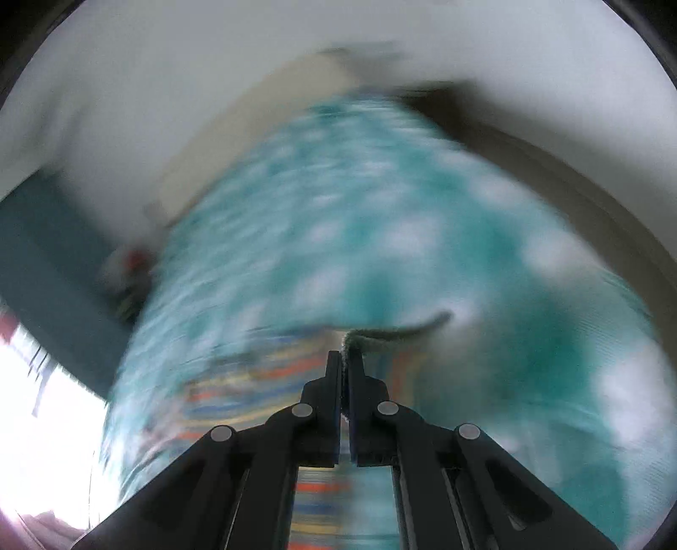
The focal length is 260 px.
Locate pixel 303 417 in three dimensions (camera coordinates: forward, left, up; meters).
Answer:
(0.076, 0.012, -0.041)

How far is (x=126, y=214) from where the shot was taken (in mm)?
1619

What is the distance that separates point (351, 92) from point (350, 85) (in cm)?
4.5

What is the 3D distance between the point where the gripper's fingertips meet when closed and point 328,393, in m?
0.036

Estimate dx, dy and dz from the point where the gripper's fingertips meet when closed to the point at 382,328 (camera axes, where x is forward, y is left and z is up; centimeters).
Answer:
(17.8, -4.9, -0.9)

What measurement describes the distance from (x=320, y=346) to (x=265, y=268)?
33.6cm

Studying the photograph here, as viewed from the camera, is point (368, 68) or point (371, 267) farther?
point (368, 68)

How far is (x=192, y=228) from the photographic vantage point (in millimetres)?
1370

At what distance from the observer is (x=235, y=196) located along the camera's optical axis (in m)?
1.268

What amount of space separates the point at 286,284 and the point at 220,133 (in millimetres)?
1395

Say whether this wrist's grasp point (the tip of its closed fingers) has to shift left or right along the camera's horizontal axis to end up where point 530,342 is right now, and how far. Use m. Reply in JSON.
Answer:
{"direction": "right", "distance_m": 0.175}

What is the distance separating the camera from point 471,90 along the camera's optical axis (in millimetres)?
1122

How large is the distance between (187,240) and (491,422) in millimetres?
1687

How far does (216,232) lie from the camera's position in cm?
122.4

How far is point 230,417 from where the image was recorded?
1.163 feet

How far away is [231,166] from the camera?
135.1cm

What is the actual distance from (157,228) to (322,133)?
1.584 metres

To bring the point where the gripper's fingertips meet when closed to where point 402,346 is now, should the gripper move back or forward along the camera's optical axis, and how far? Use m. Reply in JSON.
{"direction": "forward", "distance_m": 0.149}

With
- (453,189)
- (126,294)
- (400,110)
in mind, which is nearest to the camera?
(453,189)

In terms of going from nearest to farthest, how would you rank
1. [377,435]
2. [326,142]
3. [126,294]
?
1. [377,435]
2. [326,142]
3. [126,294]

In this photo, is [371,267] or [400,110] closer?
[371,267]

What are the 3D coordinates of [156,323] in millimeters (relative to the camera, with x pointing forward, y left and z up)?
(977, 856, -152)

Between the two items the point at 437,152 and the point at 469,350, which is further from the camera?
the point at 437,152

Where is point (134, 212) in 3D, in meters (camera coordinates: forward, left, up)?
(1.616, 1.765, 0.666)

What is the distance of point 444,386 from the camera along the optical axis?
22.5 centimetres

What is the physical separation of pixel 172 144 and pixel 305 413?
77.54 inches

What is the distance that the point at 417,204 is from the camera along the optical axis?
42.1cm
